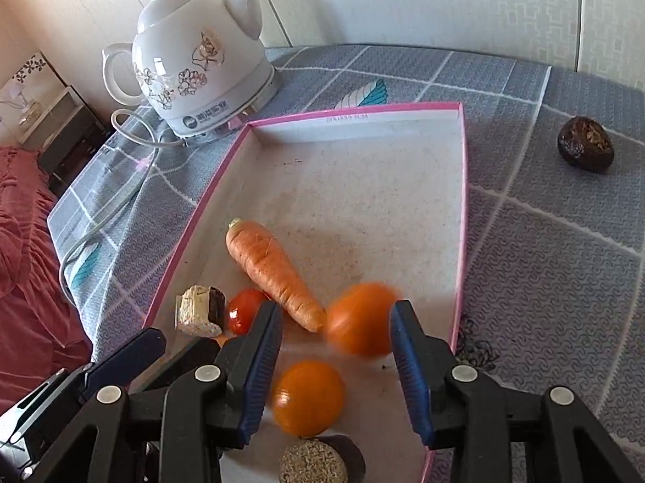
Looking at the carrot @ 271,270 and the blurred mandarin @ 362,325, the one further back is the carrot.
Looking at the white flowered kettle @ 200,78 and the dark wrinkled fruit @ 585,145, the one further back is the white flowered kettle.
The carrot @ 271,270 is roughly 1.0 inches across.
